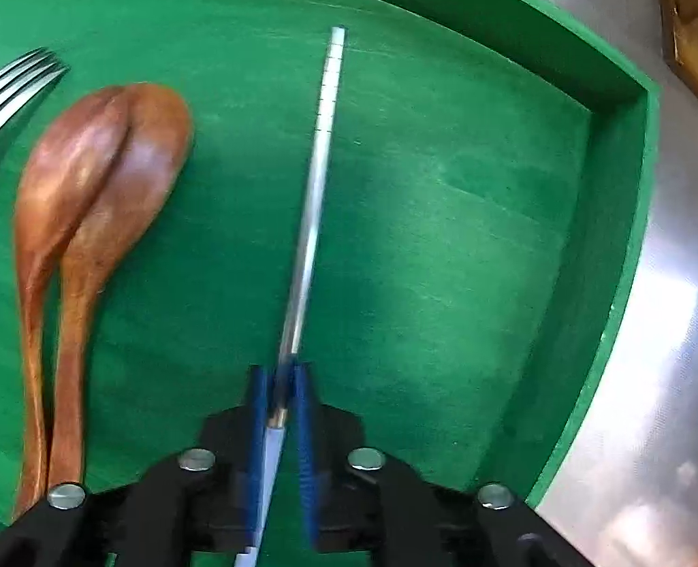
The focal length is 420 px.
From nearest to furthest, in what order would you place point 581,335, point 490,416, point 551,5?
point 551,5 < point 581,335 < point 490,416

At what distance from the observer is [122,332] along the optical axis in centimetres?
11.3

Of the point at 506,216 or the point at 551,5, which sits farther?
the point at 506,216

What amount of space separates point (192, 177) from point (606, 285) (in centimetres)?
12.3

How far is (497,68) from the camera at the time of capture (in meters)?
0.120

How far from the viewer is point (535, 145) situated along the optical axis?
0.409 feet

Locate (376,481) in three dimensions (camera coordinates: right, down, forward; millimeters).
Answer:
(6, 38, 75)

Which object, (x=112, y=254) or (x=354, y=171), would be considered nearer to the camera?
(x=112, y=254)

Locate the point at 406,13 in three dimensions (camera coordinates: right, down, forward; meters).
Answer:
(0.022, -0.085, 0.113)

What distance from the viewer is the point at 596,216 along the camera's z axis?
11.8cm

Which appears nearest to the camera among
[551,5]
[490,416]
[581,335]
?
[551,5]

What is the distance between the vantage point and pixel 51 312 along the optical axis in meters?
0.104

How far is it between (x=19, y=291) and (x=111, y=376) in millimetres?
40

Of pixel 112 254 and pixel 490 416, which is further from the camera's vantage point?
pixel 490 416

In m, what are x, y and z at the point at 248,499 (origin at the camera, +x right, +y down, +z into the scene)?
(-0.017, 0.041, 0.070)

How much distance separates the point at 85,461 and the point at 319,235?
0.109 meters

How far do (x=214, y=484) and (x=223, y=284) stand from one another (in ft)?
0.196

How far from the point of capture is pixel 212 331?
117 millimetres

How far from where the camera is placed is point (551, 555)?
0.180 ft

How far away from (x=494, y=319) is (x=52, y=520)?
128mm

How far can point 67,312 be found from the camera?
9.6 centimetres

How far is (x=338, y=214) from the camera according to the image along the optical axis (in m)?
0.118

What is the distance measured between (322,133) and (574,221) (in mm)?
89
